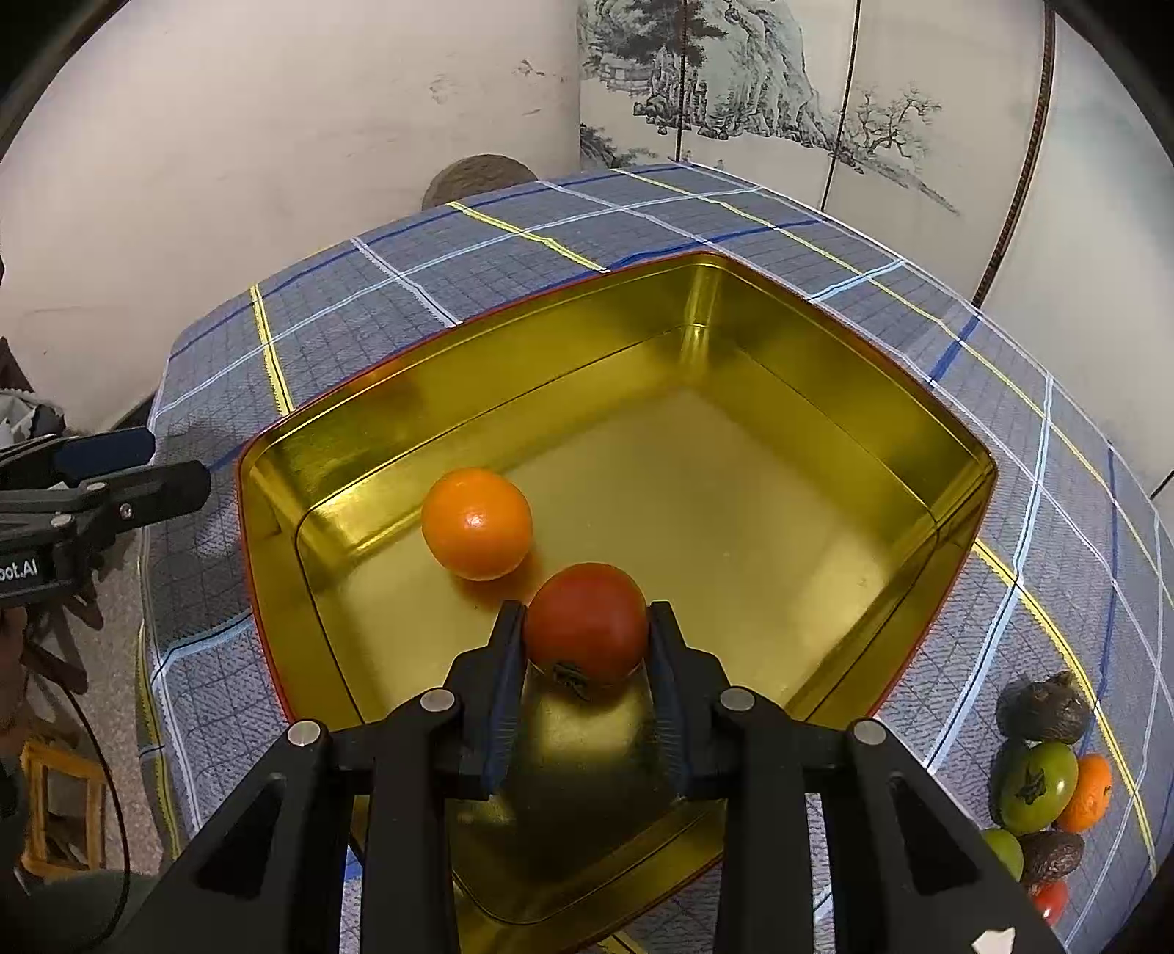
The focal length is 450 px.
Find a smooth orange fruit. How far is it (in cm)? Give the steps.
Pixel: (475, 518)
Endpoints: (476, 467), (476, 580)
Span in pixels = 580 - 467 = 113 px
Real span ≈ 3.5 cm
Depth = focal length * real span / span in pixels = 450 * 3.5 / 113 = 13.9 cm
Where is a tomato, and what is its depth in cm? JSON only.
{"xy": [585, 630], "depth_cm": 9.8}
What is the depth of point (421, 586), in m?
0.15
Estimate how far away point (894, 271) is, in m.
0.33
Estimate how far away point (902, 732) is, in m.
0.11
